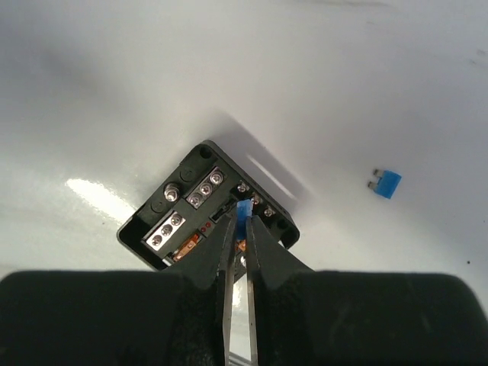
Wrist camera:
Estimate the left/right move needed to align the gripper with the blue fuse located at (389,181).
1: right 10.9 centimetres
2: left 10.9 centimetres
1
